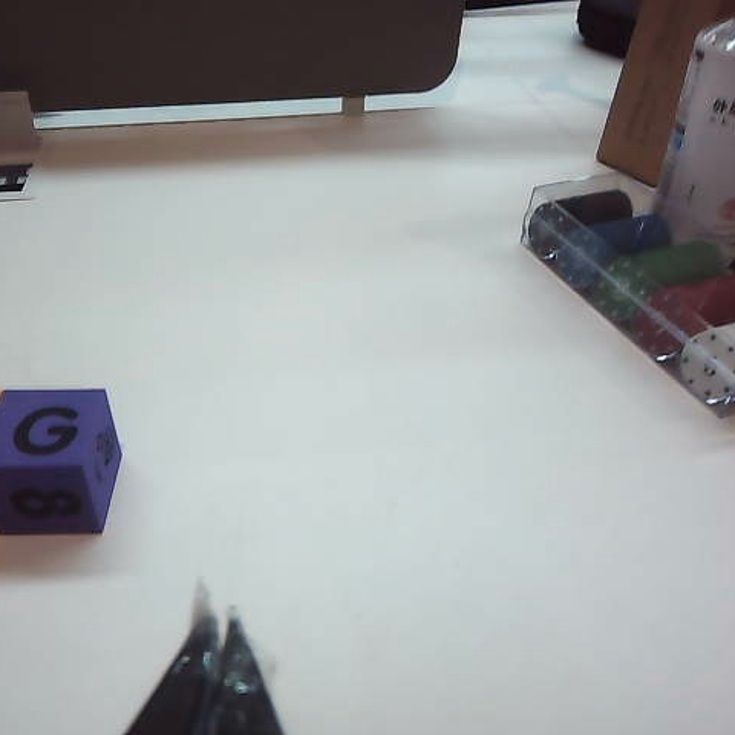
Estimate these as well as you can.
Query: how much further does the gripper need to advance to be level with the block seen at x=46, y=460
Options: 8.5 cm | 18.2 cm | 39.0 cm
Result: 18.2 cm
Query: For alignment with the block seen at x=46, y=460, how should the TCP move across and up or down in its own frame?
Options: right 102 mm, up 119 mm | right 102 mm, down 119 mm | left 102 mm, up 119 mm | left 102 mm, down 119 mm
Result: left 102 mm, down 119 mm
